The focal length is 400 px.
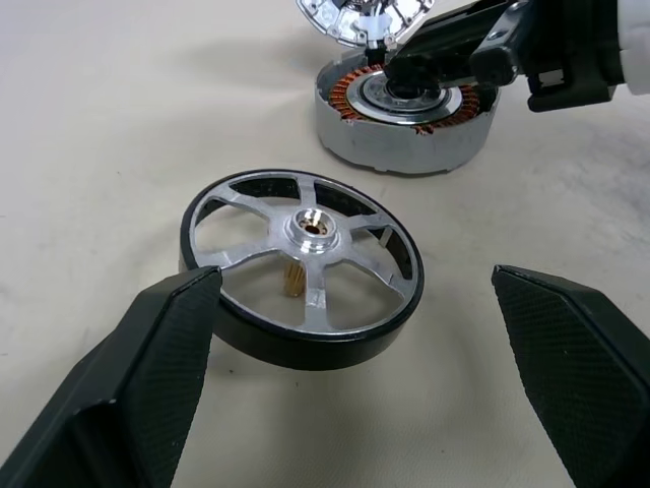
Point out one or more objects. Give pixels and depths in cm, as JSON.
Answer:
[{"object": "spoked rotor", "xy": [303, 264], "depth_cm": 11.8}]

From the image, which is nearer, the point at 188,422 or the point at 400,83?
the point at 188,422

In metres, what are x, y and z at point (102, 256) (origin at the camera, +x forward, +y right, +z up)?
(0.143, -0.079, -0.004)

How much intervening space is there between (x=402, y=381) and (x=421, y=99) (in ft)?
0.462

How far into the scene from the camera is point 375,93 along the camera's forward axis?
0.204 meters

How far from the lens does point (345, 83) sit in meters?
0.212

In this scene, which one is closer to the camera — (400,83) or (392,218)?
(392,218)

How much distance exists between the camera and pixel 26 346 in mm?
119

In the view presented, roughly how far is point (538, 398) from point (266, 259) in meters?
0.096

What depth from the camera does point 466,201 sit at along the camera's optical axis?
7.08 inches

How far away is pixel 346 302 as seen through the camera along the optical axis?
5.35 inches

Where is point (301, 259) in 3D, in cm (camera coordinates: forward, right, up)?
(11.7, -0.6, -0.4)

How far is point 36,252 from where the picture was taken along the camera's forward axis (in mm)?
143

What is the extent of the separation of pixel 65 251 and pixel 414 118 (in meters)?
0.156

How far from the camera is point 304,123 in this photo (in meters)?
0.216

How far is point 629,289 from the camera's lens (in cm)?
15.1

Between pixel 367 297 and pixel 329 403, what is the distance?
0.125 feet

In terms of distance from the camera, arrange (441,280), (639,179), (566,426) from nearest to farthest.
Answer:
(566,426) → (441,280) → (639,179)
